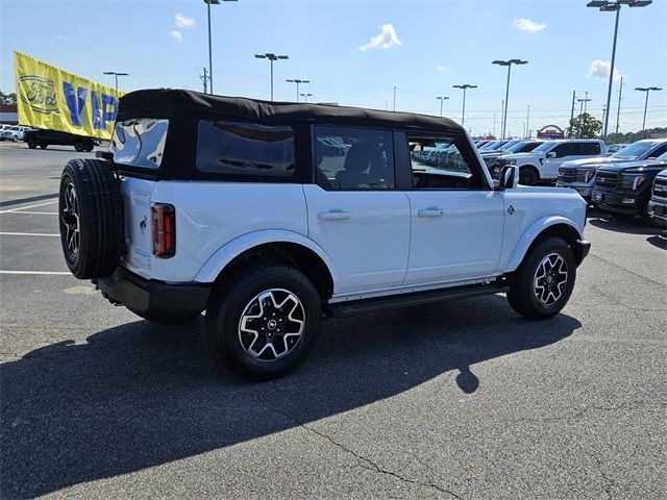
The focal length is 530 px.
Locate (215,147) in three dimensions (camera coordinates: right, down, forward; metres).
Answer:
(-0.79, -0.69, 3.56)

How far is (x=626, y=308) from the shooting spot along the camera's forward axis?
5715 millimetres

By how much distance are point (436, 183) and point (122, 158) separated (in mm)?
2693

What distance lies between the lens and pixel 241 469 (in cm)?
274

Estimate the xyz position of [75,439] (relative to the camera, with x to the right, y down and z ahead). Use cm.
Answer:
(-144, 105, 296)

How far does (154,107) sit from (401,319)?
2995 mm

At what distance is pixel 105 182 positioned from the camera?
3547 millimetres

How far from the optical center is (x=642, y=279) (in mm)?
6992

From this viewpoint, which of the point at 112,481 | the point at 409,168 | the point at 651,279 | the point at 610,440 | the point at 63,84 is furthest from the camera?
the point at 63,84

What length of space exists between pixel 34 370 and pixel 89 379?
0.46 meters

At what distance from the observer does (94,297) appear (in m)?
5.54

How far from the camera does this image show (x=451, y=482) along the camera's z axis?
105 inches

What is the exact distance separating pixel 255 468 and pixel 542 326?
11.1 feet

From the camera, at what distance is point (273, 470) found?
274cm

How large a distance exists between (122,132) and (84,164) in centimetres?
75

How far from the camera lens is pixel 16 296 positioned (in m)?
5.48

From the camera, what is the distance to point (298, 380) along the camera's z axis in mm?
3797

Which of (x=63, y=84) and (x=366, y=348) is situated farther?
(x=63, y=84)

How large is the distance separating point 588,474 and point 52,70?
20.9 m

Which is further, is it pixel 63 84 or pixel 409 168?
pixel 63 84

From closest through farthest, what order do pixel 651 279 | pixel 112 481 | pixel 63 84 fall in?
1. pixel 112 481
2. pixel 651 279
3. pixel 63 84

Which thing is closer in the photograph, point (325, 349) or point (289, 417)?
point (289, 417)

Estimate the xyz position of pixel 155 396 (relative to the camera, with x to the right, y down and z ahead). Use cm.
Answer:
(-116, 96, 348)
